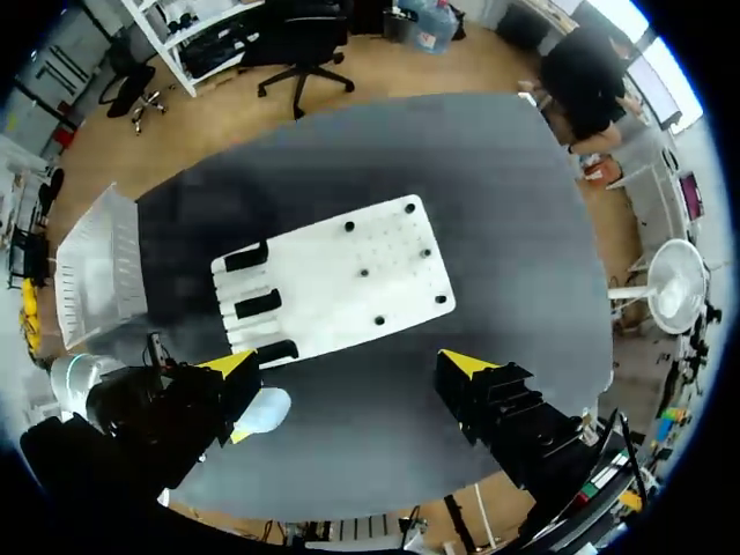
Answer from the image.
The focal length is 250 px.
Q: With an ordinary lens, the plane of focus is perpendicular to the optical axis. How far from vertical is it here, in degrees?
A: approx. 85 degrees
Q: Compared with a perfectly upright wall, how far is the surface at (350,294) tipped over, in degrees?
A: approx. 90 degrees
